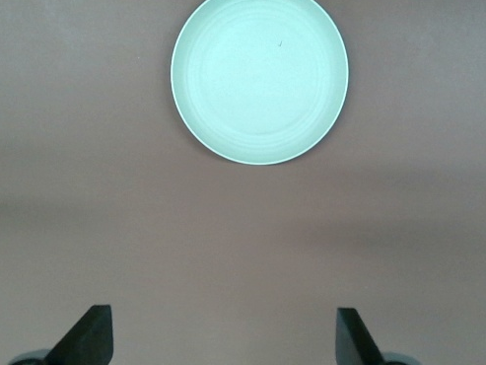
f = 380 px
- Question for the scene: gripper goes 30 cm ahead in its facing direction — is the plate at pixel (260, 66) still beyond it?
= yes
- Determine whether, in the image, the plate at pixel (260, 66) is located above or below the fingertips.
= above
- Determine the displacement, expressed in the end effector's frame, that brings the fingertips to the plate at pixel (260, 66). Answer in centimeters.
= right 2.5, up 16.5, forward 35.9
